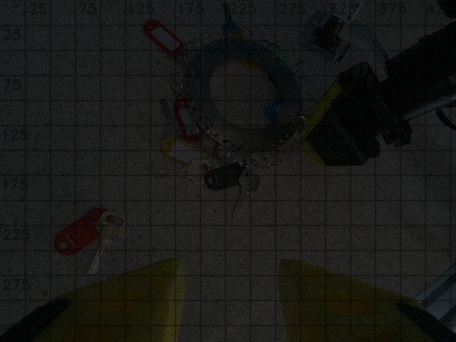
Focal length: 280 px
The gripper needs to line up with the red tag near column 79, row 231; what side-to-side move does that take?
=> Measured left/right from the fingertips, the red tag near column 79, row 231 sits 126 millimeters left.
